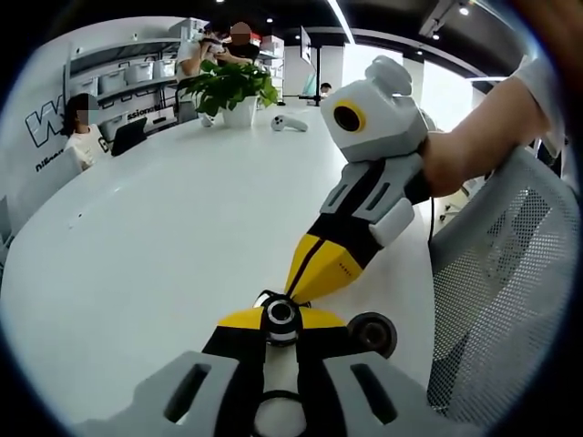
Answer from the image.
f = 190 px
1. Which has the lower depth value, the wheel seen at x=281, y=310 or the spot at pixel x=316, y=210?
The wheel seen at x=281, y=310
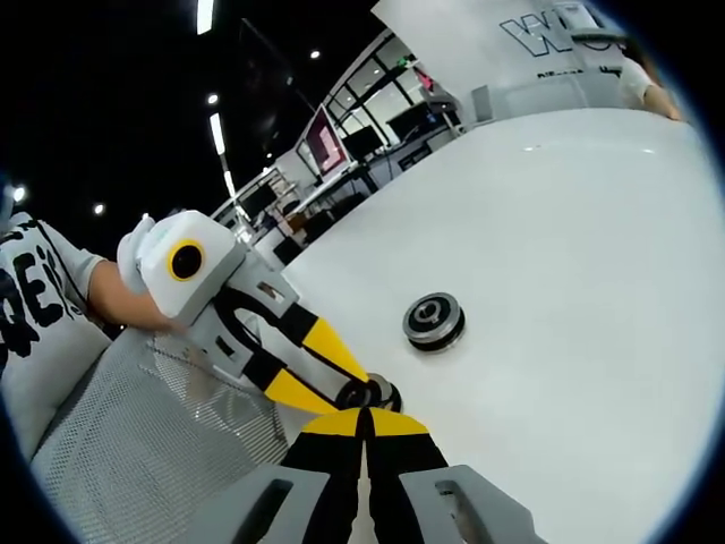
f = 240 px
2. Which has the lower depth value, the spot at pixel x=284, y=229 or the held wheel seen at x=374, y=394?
The held wheel seen at x=374, y=394
